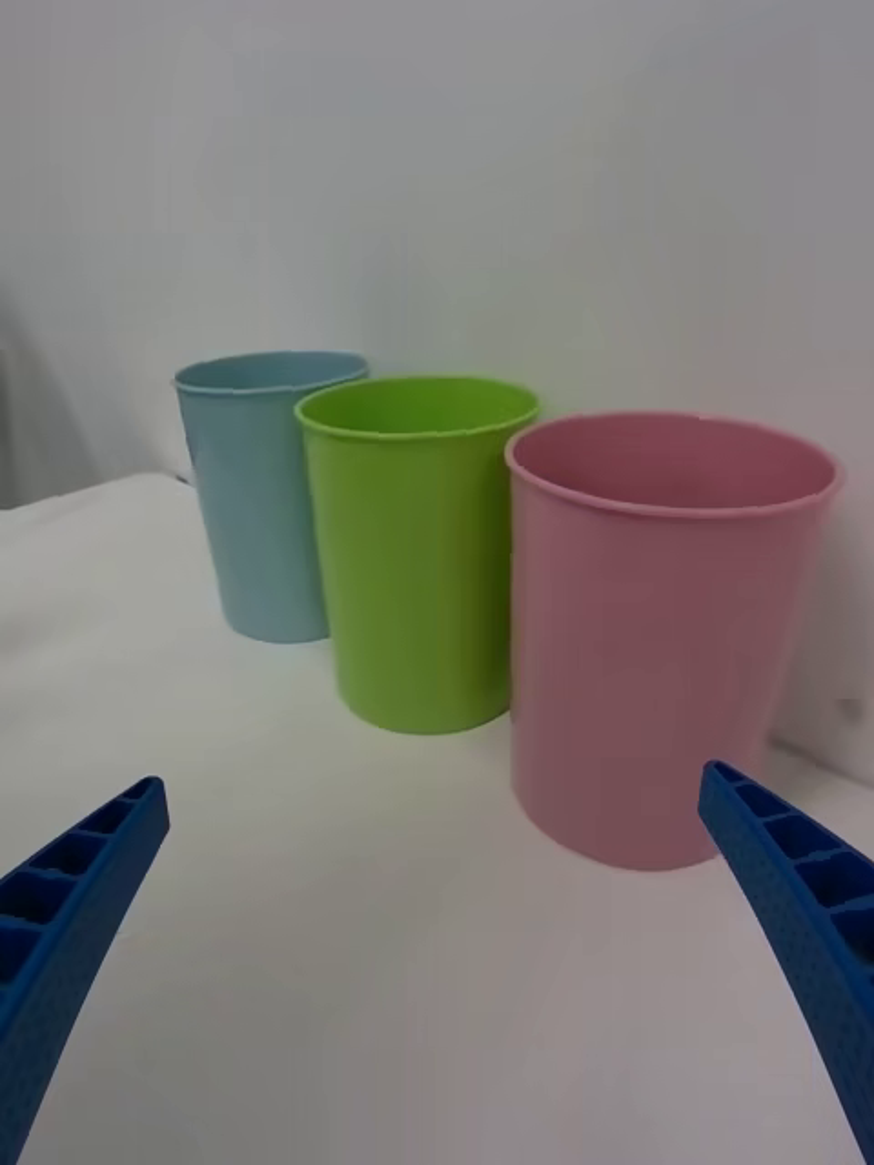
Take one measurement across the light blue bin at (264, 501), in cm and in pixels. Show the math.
Actual span ≈ 26.1 cm
Opposite edges: (272, 352), (272, 643)
Span in the image = 643 − 352 = 291 px
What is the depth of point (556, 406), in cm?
51.9
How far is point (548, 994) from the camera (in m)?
0.339
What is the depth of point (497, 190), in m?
0.489
